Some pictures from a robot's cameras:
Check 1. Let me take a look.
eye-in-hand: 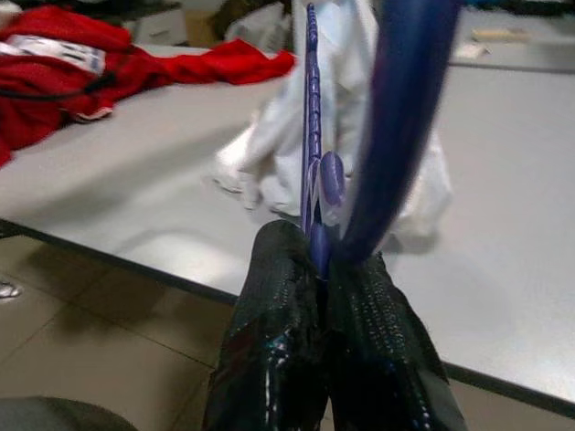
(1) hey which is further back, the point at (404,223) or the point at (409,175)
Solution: the point at (404,223)
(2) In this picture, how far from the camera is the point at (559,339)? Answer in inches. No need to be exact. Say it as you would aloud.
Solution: ten inches
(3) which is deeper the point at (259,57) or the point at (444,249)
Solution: the point at (259,57)
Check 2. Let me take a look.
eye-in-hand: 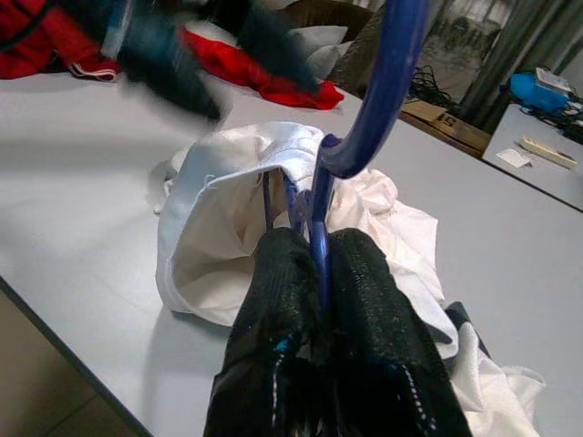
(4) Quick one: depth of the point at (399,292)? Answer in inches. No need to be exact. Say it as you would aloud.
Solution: three inches
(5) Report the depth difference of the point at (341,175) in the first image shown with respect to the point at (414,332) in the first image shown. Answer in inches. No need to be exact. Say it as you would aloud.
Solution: one inch
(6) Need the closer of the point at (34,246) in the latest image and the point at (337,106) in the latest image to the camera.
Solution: the point at (34,246) in the latest image
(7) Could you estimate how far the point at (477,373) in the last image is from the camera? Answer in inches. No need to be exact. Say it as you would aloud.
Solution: ten inches
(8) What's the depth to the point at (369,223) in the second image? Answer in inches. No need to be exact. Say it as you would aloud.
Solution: sixteen inches
